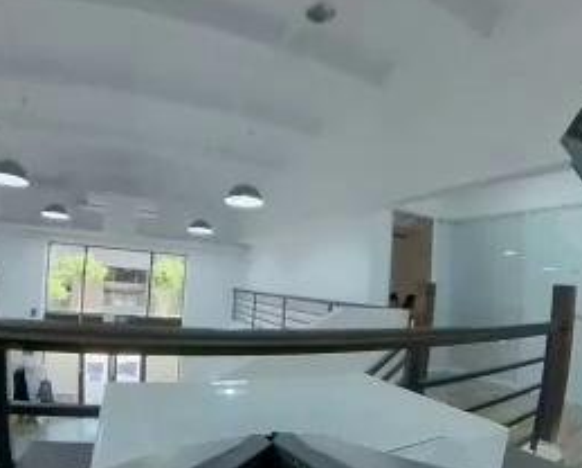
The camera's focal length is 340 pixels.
Find the depth of the point at (75, 19). Use m. -> 2.89 m from the camera.
What depth would a depth sensor at the camera report for the point at (167, 32)? Use m. -> Maybe 3.26 m.
quick check: the point at (499, 223) or the point at (410, 113) closer to cam? -> I'd say the point at (410, 113).
Of the point at (439, 455) and the point at (34, 95), which is a longer way from the camera? -> The point at (34, 95) is the farther one.
